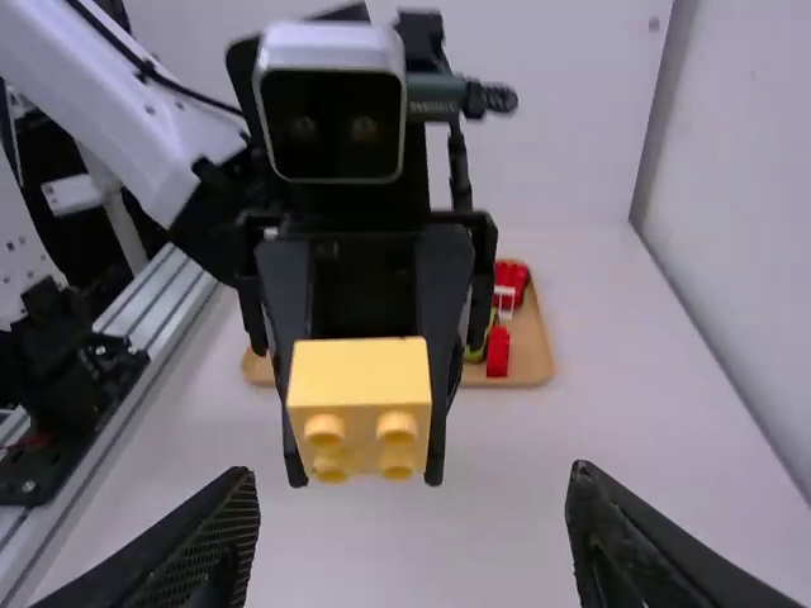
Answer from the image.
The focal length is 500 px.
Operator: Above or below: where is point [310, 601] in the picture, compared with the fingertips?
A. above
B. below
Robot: B. below
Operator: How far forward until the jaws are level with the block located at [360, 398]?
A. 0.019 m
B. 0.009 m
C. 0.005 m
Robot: A. 0.019 m
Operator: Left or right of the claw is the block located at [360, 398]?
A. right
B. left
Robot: B. left
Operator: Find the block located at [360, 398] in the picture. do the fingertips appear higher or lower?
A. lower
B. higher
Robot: A. lower
